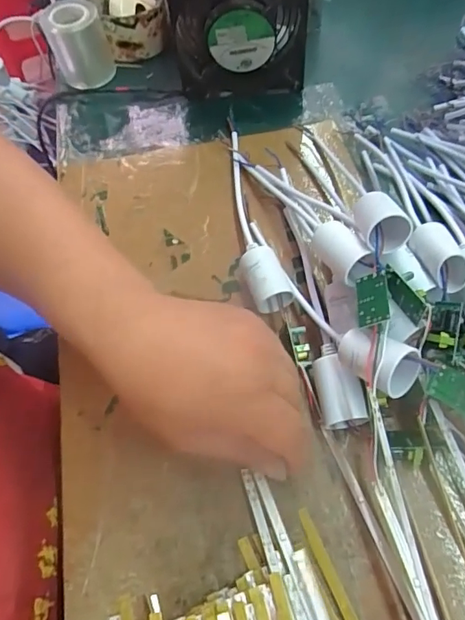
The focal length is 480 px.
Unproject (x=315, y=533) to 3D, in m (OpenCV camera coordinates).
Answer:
(0.049, 0.129, 0.285)

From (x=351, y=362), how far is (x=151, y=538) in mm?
158

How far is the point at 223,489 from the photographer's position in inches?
11.86

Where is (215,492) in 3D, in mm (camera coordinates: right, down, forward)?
(-9, 110, 301)

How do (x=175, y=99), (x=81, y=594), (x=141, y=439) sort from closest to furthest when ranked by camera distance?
(x=81, y=594)
(x=141, y=439)
(x=175, y=99)

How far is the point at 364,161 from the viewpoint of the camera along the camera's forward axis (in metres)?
0.417

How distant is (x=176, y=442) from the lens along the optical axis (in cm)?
26.8

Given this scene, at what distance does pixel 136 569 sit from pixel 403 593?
5.90 inches

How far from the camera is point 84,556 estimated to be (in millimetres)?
294

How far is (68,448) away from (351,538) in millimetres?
187

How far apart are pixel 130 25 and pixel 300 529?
0.477 meters

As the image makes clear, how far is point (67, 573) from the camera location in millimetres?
292

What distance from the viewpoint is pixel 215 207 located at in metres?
0.403

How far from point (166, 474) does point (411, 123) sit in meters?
0.372

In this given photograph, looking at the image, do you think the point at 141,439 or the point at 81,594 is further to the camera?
the point at 141,439

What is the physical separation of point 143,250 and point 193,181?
8.0cm

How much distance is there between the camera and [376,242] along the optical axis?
0.957ft

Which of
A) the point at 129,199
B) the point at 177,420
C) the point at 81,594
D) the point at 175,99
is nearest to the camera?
the point at 177,420

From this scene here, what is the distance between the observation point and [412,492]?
0.293m

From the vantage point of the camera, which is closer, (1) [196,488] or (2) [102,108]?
(1) [196,488]

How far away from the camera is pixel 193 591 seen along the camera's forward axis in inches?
11.08

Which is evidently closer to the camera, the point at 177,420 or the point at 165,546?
the point at 177,420

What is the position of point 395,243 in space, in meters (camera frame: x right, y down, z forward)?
(0.103, -0.043, 0.291)
